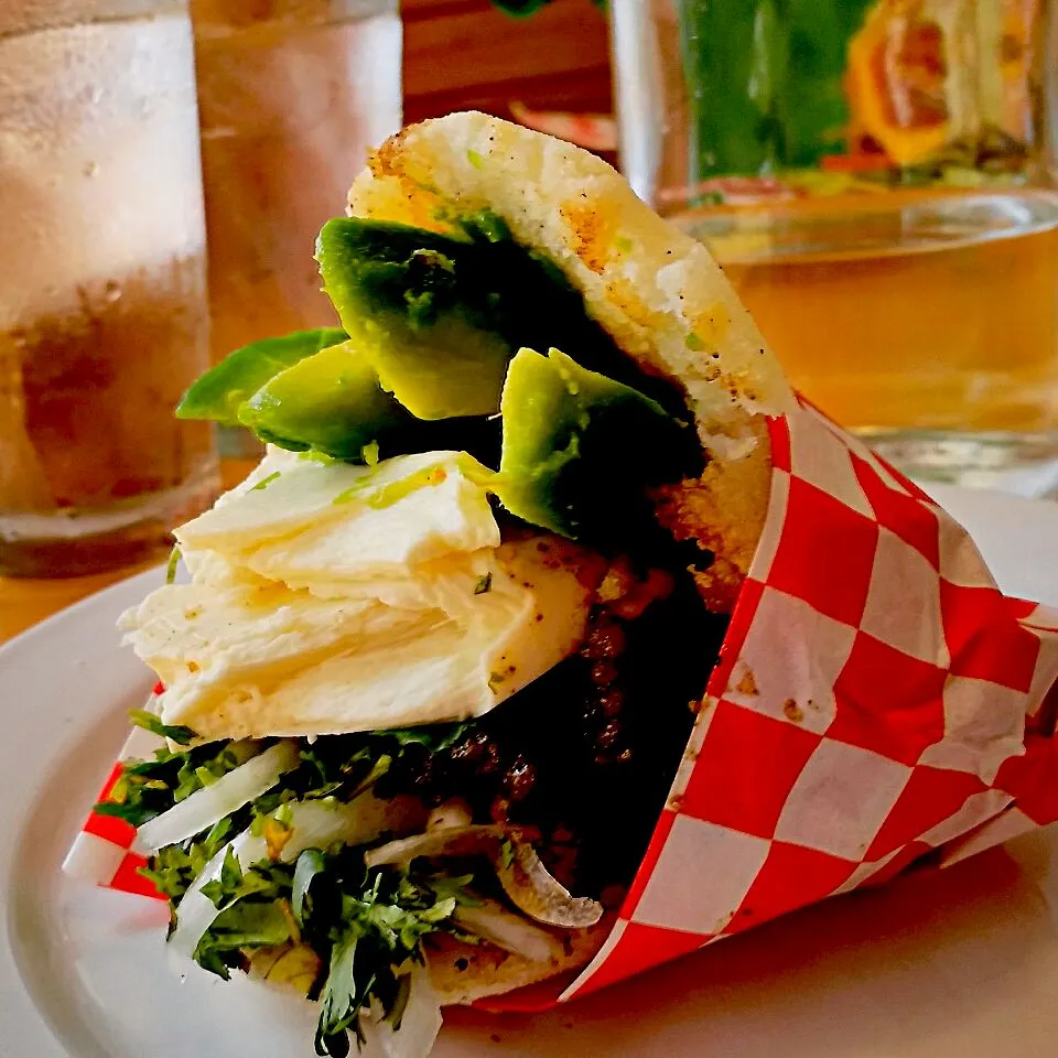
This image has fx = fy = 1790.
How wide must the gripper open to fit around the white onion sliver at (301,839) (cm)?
0.6cm.
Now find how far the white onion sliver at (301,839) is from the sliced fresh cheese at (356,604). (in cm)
2.8cm.
